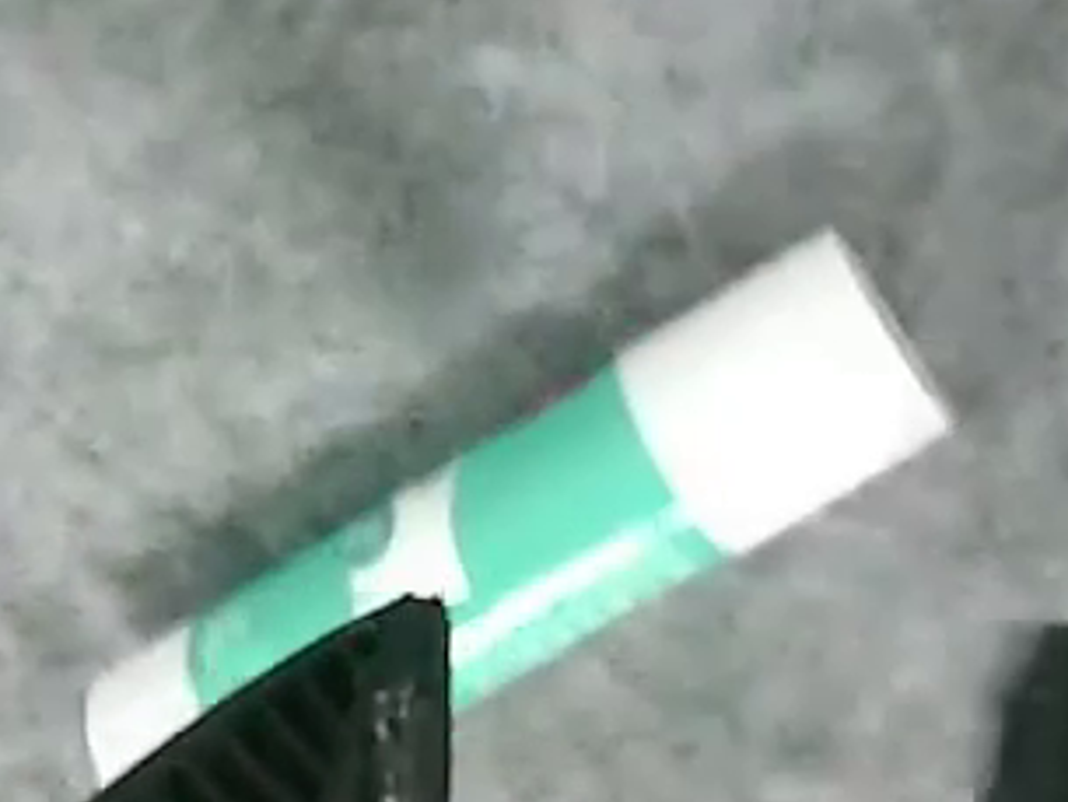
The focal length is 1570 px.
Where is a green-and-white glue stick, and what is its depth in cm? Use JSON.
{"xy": [775, 397], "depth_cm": 12.4}
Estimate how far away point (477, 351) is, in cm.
14.0
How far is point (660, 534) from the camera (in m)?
0.130
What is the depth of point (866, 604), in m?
0.159
